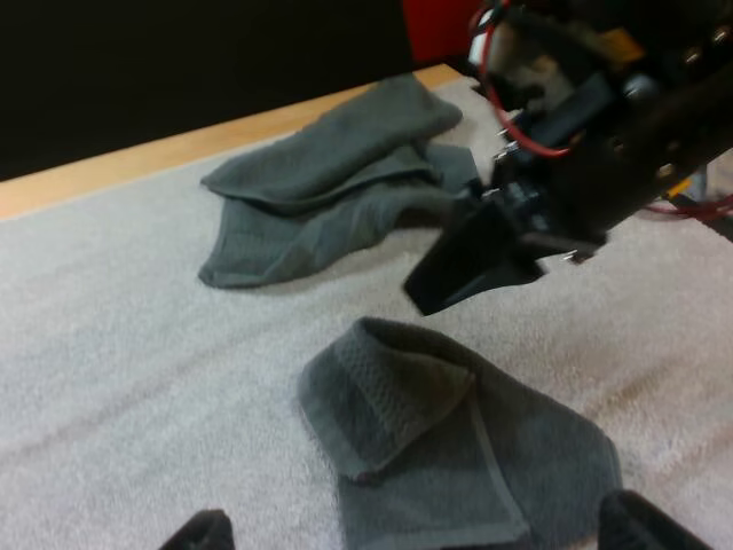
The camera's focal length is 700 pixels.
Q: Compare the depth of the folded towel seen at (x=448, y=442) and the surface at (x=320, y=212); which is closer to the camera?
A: The folded towel seen at (x=448, y=442)
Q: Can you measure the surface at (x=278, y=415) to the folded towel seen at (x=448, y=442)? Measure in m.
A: ~0.108 meters
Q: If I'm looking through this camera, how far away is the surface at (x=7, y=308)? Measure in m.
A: ~0.462 meters
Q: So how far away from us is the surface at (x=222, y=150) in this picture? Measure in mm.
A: ~626 millimeters
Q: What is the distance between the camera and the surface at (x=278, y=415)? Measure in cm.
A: ~44.3 centimeters
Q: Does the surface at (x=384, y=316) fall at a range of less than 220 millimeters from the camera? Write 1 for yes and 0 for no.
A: 0
